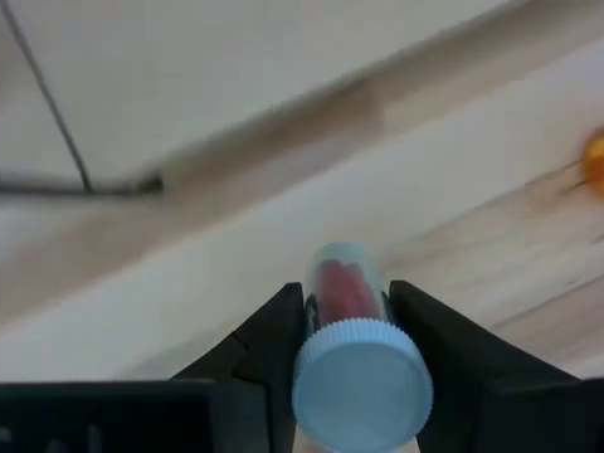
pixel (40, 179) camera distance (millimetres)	185
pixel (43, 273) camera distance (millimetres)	191
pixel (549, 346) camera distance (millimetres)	183
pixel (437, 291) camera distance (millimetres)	183
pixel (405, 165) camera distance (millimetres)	180
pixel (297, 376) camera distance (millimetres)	74
